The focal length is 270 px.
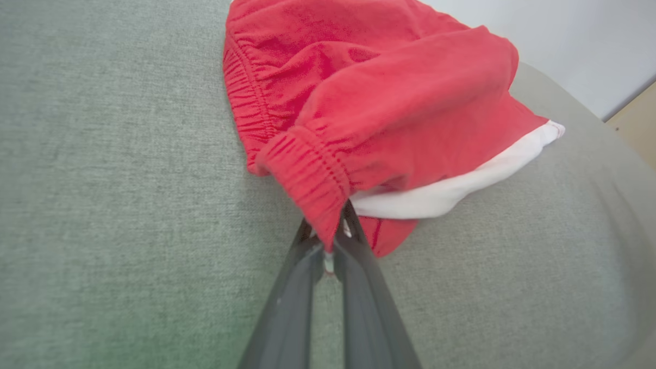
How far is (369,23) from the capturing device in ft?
0.596

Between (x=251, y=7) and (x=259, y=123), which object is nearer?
(x=259, y=123)

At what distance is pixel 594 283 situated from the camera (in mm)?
187

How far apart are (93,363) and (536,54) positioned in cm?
108.6

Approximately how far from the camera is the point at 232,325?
100 mm

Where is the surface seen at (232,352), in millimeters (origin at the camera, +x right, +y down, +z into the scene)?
(-36, 63, 95)

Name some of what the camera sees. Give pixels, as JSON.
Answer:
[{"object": "red shorts", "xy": [369, 92]}]

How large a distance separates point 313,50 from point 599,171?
0.361 m

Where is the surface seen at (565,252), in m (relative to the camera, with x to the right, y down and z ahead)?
(0.180, 0.052, 0.193)

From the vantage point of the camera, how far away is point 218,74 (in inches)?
6.59

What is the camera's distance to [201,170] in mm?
127

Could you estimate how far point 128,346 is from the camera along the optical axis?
8.5 cm

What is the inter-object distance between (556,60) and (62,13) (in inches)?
44.36

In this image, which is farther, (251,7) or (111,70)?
(251,7)

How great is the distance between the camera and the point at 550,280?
172 mm

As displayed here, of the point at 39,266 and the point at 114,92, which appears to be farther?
the point at 114,92

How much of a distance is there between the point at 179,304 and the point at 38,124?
0.343ft

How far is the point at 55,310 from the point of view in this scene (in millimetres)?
83
